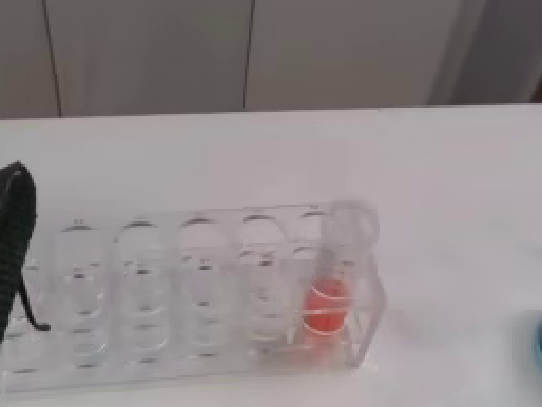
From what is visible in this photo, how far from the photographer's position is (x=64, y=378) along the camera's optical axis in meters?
0.41

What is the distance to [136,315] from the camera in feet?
1.24

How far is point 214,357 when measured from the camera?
416 mm

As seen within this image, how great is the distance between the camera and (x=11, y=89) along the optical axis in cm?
130.9

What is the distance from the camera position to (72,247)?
394 mm

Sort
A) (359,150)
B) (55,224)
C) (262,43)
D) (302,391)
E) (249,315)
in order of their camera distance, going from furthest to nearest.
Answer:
1. (262,43)
2. (359,150)
3. (55,224)
4. (302,391)
5. (249,315)

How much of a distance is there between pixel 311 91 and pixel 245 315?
103.2cm

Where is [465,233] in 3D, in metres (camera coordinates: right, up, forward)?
(0.145, -0.023, 0.524)

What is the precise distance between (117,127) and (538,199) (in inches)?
13.67

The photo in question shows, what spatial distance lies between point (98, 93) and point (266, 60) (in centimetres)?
35.7

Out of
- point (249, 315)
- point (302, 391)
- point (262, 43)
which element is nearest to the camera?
point (249, 315)

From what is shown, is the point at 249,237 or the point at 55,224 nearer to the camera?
the point at 249,237

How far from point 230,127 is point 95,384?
252 mm

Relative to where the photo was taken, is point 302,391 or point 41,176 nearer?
point 302,391

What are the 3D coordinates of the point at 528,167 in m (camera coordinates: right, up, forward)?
(0.213, 0.030, 0.580)

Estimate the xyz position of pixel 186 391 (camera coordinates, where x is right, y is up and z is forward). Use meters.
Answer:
(-0.052, -0.115, 0.412)

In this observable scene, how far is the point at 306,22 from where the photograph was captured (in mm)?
1269

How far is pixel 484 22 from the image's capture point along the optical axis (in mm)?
1352

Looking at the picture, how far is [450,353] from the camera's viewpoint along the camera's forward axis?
1.482ft

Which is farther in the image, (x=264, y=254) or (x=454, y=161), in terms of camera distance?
(x=454, y=161)

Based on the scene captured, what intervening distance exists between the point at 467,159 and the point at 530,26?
2.820 feet

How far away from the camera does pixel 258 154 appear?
55.6 cm

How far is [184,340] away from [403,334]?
151mm
